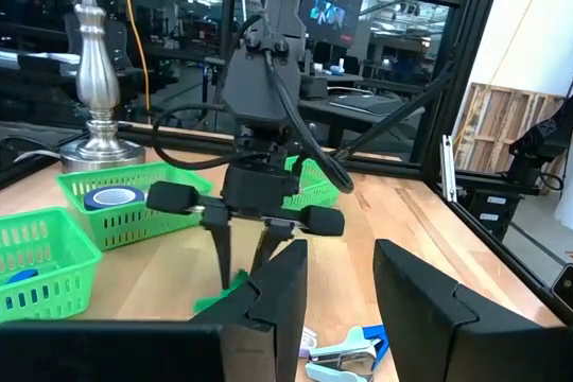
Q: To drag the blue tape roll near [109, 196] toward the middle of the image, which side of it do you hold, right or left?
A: right
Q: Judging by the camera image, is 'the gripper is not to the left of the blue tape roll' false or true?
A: true
